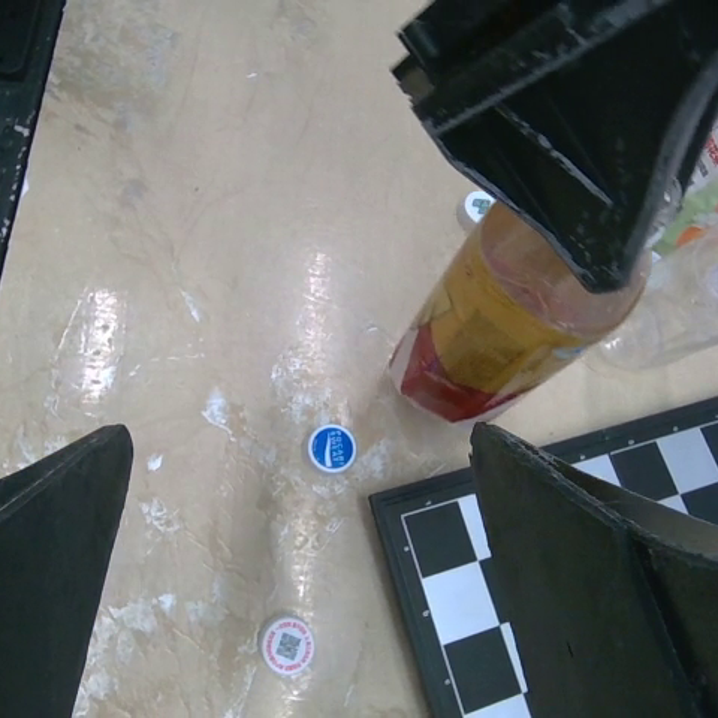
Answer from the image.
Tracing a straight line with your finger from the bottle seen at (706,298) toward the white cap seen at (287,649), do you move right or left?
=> Left
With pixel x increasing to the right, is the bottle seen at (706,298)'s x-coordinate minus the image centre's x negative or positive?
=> Positive
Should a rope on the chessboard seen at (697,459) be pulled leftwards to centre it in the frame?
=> Yes
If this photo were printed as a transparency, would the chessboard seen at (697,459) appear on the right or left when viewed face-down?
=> Left
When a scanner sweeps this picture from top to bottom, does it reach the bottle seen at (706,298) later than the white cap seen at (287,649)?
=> No
